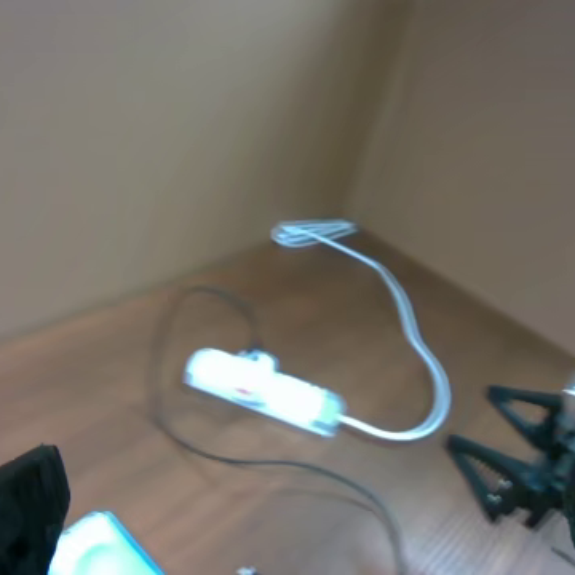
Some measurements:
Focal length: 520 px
The real-world width of the white adapter at column 245, row 380 is close to 7 cm.
Along its longest axis, the white adapter at column 245, row 380 measures 21 cm.
In camera coordinates, the white adapter at column 245, row 380 has a depth of 65 cm.
